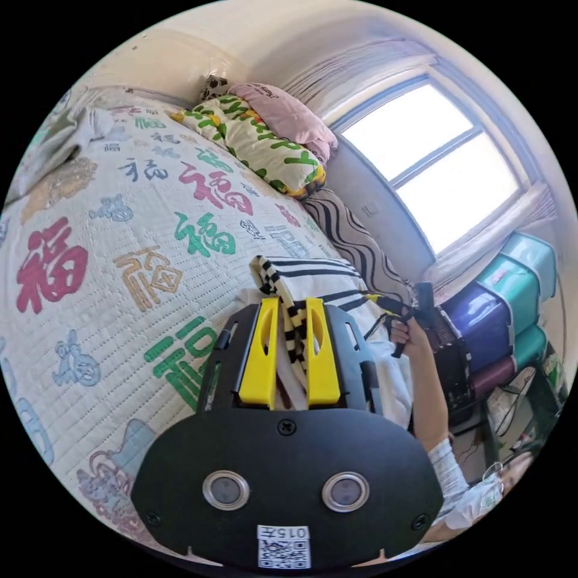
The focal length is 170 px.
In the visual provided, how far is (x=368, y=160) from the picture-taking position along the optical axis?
100.2cm

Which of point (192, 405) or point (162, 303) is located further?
point (162, 303)

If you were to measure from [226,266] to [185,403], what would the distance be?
8.00 inches

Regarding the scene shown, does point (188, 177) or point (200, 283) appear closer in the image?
point (200, 283)

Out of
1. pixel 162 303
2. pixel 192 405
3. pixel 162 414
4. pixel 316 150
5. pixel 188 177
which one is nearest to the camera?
pixel 162 414

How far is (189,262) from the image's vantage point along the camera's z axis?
0.21 metres

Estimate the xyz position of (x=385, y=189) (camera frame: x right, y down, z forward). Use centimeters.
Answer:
(72.7, -81.2, 103.8)

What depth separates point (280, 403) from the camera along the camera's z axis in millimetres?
207

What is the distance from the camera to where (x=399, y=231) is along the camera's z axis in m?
1.10

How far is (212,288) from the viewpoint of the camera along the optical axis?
0.22m

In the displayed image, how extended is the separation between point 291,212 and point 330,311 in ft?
2.29

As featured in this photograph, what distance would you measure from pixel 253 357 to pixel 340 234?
39.90 inches

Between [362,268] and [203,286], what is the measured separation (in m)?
0.94

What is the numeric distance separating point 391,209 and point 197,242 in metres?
1.37

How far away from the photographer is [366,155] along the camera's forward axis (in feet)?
3.71

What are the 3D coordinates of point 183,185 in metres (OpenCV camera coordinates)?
(-0.235, -0.240, 0.279)

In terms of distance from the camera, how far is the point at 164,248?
0.19m

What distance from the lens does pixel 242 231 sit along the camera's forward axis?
0.34 metres

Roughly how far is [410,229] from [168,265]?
147.7 centimetres

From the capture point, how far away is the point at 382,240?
1.17 meters

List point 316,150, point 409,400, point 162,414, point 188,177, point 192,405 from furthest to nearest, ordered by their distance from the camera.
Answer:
1. point 316,150
2. point 409,400
3. point 188,177
4. point 192,405
5. point 162,414

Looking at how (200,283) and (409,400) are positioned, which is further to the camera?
(409,400)

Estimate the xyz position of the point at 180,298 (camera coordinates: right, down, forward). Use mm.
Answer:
(-136, 4, 181)
